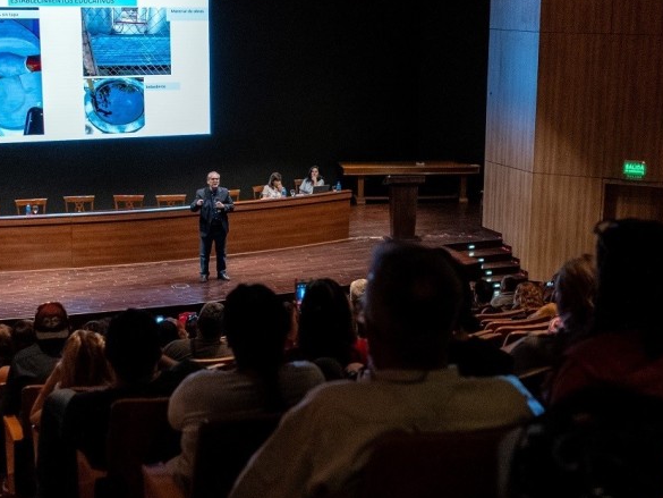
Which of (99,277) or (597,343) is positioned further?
(99,277)

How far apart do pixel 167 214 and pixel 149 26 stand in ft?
10.9

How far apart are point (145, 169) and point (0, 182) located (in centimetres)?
215

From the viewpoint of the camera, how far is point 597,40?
12.6 metres

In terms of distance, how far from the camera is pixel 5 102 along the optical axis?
1463cm

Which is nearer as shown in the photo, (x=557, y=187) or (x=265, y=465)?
(x=265, y=465)

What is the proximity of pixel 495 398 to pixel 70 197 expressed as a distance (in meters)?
13.9

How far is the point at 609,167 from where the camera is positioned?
1270cm

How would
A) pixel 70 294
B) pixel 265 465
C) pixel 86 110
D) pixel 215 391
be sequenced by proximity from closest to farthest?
pixel 265 465, pixel 215 391, pixel 70 294, pixel 86 110

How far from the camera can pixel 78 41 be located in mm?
14860

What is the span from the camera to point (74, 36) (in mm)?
14822

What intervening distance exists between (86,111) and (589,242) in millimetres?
7177

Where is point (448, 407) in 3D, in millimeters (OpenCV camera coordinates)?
(219, 298, 2002)

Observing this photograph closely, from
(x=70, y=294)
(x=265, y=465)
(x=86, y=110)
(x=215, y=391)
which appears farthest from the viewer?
(x=86, y=110)

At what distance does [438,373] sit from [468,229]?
13.0 meters

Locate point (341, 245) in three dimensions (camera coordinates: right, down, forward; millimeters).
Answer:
(139, -46, 14532)

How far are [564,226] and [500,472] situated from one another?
38.5 feet

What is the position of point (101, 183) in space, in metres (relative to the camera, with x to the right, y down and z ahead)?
(-3.41, -0.97, 15.95)

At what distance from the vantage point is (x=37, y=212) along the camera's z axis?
1532cm

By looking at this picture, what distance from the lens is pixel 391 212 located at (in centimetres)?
1292

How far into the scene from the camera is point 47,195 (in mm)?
15581

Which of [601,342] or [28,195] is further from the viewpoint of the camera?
[28,195]

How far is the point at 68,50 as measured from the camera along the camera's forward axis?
1482cm
